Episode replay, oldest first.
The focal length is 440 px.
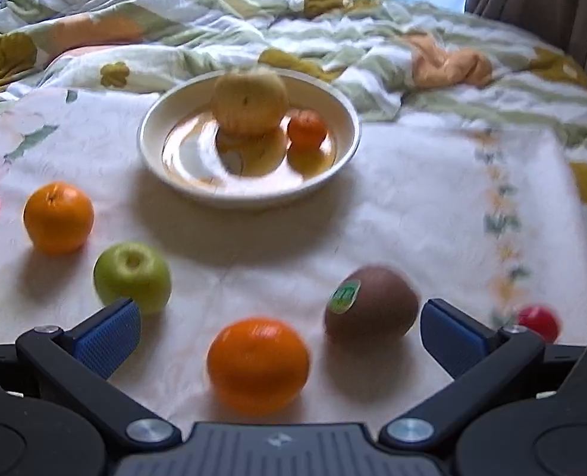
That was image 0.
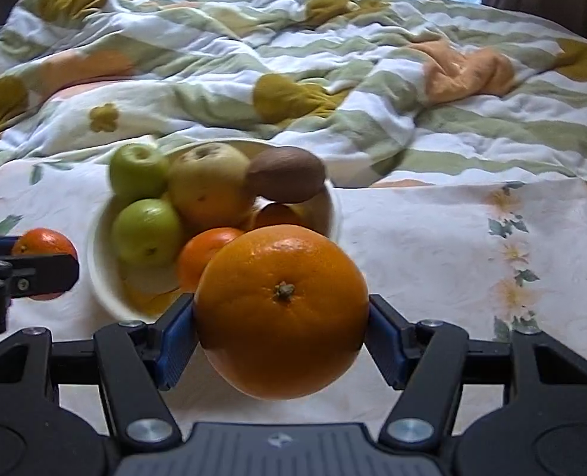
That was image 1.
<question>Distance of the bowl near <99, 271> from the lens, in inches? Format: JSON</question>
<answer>{"answer_in": 11.7}</answer>
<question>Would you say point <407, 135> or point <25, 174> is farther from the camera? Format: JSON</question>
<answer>{"answer": "point <407, 135>"}</answer>
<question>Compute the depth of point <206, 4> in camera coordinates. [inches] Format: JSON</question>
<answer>{"answer_in": 37.9}</answer>
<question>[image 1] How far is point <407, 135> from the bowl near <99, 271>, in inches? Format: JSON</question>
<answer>{"answer_in": 20.8}</answer>
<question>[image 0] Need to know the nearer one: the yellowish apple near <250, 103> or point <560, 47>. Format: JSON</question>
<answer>{"answer": "yellowish apple near <250, 103>"}</answer>
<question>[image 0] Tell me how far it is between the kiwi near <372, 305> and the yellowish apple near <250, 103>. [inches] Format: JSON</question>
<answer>{"answer_in": 8.1}</answer>
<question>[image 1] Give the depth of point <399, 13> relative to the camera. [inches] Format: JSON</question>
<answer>{"answer_in": 36.7}</answer>
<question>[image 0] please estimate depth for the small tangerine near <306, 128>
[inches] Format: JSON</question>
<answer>{"answer_in": 14.5}</answer>
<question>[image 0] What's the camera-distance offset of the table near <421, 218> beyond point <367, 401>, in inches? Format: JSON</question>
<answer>{"answer_in": 3.8}</answer>
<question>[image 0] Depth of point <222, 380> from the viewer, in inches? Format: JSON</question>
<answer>{"answer_in": 8.7}</answer>
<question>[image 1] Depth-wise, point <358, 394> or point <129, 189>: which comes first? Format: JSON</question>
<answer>{"answer": "point <358, 394>"}</answer>
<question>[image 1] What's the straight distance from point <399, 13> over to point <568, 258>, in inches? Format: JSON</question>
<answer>{"answer_in": 33.1}</answer>
